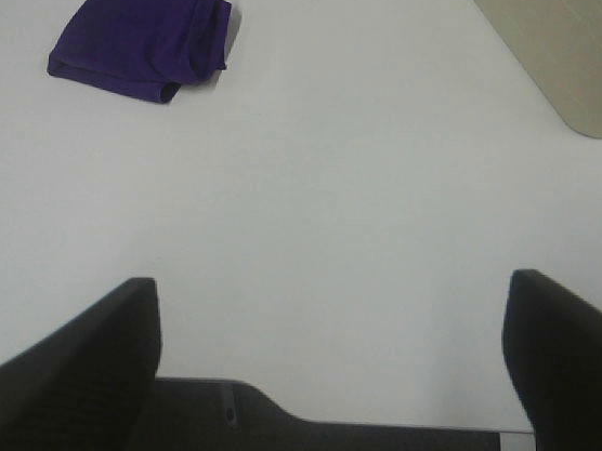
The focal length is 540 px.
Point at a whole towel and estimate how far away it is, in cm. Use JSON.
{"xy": [142, 38], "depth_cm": 55.5}
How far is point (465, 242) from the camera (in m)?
0.425
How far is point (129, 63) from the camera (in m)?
0.541
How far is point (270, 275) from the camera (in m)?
0.429
